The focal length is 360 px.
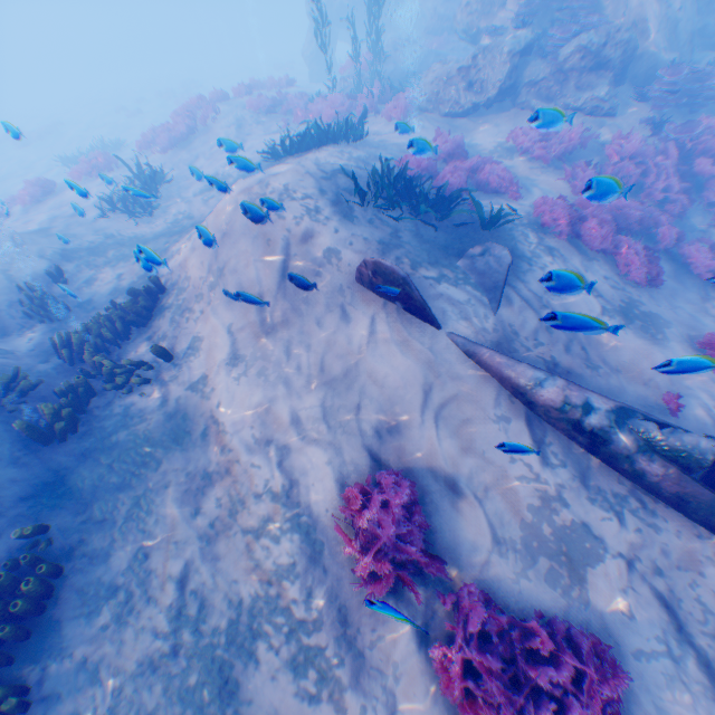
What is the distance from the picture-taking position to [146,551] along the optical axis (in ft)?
17.5

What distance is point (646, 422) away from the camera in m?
5.13

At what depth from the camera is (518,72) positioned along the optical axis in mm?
12789

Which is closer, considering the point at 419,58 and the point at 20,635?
the point at 20,635

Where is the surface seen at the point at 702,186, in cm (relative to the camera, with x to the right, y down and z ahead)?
(1028, -512, 1066)

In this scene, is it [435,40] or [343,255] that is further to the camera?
[435,40]

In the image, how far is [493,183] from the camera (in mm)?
10070

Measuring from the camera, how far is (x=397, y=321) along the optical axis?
6.55 meters

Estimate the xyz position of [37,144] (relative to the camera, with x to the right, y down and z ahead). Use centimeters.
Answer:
(-2882, -1916, 3219)

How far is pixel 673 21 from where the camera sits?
12.2 metres

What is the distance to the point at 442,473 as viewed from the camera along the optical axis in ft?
17.8

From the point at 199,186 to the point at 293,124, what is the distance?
22.7ft

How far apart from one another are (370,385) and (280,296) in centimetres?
263

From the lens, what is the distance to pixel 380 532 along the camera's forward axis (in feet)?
15.5

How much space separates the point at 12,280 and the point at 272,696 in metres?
11.4

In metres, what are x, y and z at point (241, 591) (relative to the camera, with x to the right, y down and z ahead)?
(-1.58, 3.20, 4.89)

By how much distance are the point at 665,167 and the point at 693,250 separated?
296cm

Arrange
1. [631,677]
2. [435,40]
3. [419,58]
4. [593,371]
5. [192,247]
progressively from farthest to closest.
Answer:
[435,40] > [419,58] > [192,247] > [593,371] > [631,677]

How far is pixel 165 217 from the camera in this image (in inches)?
520

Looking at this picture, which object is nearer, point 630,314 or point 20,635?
point 20,635

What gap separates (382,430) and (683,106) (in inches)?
599

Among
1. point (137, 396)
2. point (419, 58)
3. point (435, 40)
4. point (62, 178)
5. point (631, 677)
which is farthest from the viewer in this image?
point (62, 178)

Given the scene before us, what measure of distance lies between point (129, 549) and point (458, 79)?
57.1 ft
